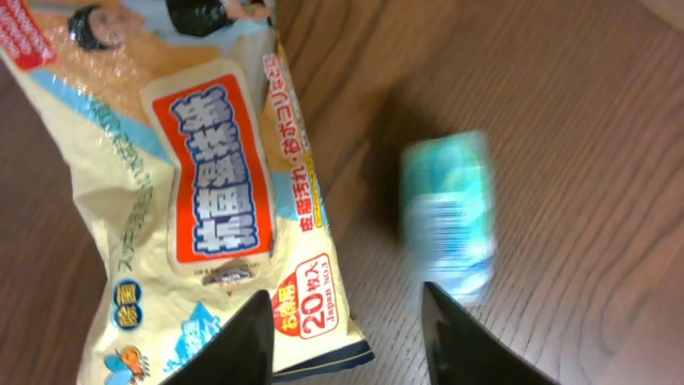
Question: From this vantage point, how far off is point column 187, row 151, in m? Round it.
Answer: around 0.16 m

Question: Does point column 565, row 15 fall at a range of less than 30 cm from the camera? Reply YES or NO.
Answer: YES

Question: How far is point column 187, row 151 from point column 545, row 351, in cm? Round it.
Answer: around 23 cm

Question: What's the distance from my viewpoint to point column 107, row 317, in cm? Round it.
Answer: around 14 cm

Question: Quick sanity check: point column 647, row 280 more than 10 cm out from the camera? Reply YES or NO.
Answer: YES

